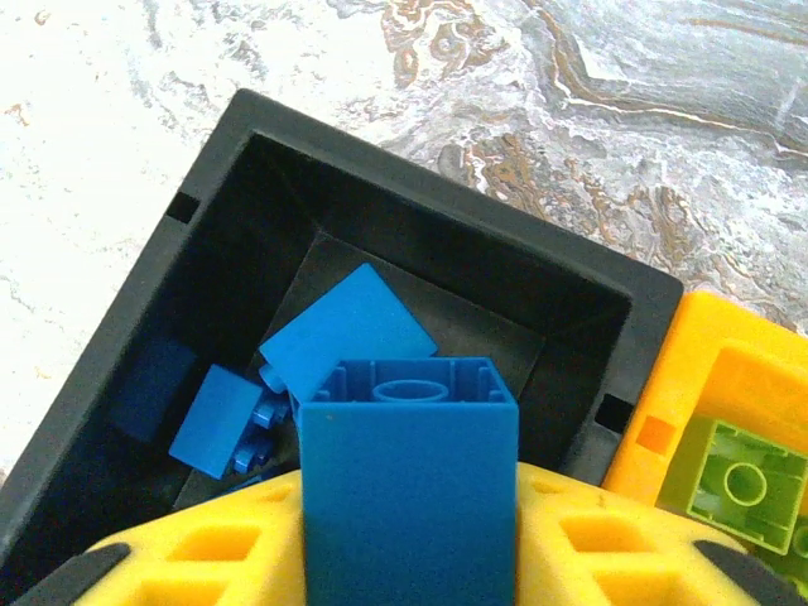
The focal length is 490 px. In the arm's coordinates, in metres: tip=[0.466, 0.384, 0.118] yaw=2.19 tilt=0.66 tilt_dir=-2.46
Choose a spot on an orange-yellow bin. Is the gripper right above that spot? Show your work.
Orange-yellow bin: pixel (722, 360)
Spot straight below the gripper: (411, 490)
Error right in the picture ~ 0.075 m
Error up in the picture ~ 0.025 m
Picture right, in the arm's axes = (cos(yaw), sin(yaw)) = (cos(2.19), sin(2.19)) = (-0.580, 0.814)
Picture up, in the arm's axes = (-sin(yaw), cos(yaw)) = (-0.814, -0.580)
Move = error right * picture right + error up * picture up = 0.075 * (-0.580, 0.814) + 0.025 * (-0.814, -0.580) = (-0.064, 0.047) m
Target = tip + move = (0.466, 0.384) + (-0.064, 0.047) = (0.402, 0.431) m
Length of the move = sqrt((-0.064)**2 + 0.047**2) = 0.079 m
Lined up (within 0.02 m)? 0.079 >= 0.02, so no
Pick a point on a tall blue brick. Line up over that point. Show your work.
Tall blue brick: pixel (410, 505)
Spot straight below the gripper: (411, 490)
Error right in the picture ~ 0.001 m
Error up in the picture ~ 0.002 m
Picture right, in the arm's axes = (cos(yaw), sin(yaw)) = (cos(2.19), sin(2.19)) = (-0.580, 0.814)
Picture up, in the arm's axes = (-sin(yaw), cos(yaw)) = (-0.814, -0.580)
Move = error right * picture right + error up * picture up = 0.001 * (-0.580, 0.814) + 0.002 * (-0.814, -0.580) = (-0.002, 0.000) m
Target = tip + move = (0.466, 0.384) + (-0.002, 0.000) = (0.464, 0.384) m
Length of the move = sqrt((-0.002)**2 + 0.000**2) = 0.002 m
Already lined up (within 0.02 m)? 0.002 < 0.02, so yes
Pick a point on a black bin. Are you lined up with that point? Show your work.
Black bin: pixel (442, 202)
Spot straight below the gripper: (411, 490)
Error right in the picture ~ 0.008 m
Error up in the picture ~ 0.064 m
Picture right, in the arm's axes = (cos(yaw), sin(yaw)) = (cos(2.19), sin(2.19)) = (-0.580, 0.814)
Picture up, in the arm's axes = (-sin(yaw), cos(yaw)) = (-0.814, -0.580)
Move = error right * picture right + error up * picture up = 0.008 * (-0.580, 0.814) + 0.064 * (-0.814, -0.580) = (-0.057, -0.031) m
Target = tip + move = (0.466, 0.384) + (-0.057, -0.031) = (0.409, 0.353) m
Length of the move = sqrt((-0.057)**2 + (-0.031)**2) = 0.065 m
Lined up (within 0.02 m)? 0.065 >= 0.02, so no
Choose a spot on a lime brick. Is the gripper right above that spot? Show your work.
Lime brick: pixel (745, 486)
Spot straight below the gripper: (411, 490)
Error right in the picture ~ 0.103 m
Error up in the picture ~ -0.011 m
Picture right, in the arm's axes = (cos(yaw), sin(yaw)) = (cos(2.19), sin(2.19)) = (-0.580, 0.814)
Picture up, in the arm's axes = (-sin(yaw), cos(yaw)) = (-0.814, -0.580)
Move = error right * picture right + error up * picture up = 0.103 * (-0.580, 0.814) + (-0.011) * (-0.814, -0.580) = (-0.051, 0.090) m
Target = tip + move = (0.466, 0.384) + (-0.051, 0.090) = (0.415, 0.474) m
Length of the move = sqrt((-0.051)**2 + 0.090**2) = 0.103 m
Lined up (within 0.02 m)? 0.103 >= 0.02, so no
